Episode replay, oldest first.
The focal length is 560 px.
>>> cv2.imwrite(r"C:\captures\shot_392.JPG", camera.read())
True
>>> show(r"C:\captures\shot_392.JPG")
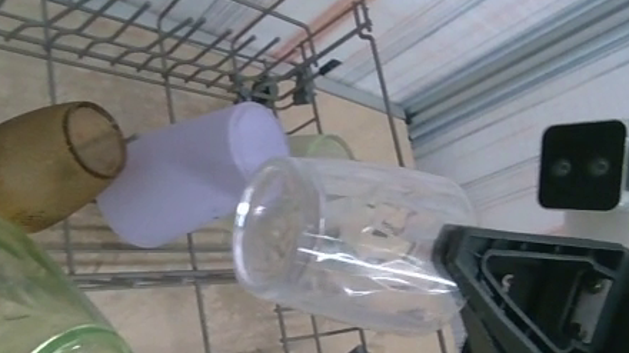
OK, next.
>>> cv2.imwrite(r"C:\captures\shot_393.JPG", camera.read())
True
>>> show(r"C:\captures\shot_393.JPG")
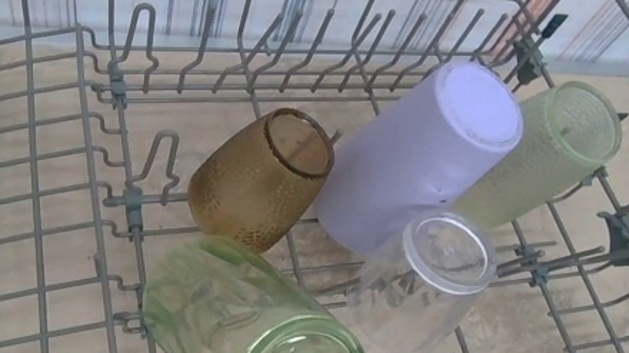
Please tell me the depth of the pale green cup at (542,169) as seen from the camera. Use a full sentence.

Seen from the camera, the pale green cup at (542,169) lies at a depth of 14.1 inches.

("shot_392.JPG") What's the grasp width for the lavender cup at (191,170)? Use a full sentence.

For the lavender cup at (191,170), the width is 2.7 inches.

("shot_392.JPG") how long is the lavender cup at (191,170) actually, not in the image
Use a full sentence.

The physical length of the lavender cup at (191,170) comes to roughly 5.7 inches.

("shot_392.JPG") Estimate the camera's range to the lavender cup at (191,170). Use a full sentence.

Relative to the camera, the lavender cup at (191,170) sits at a depth of 14.1 inches.

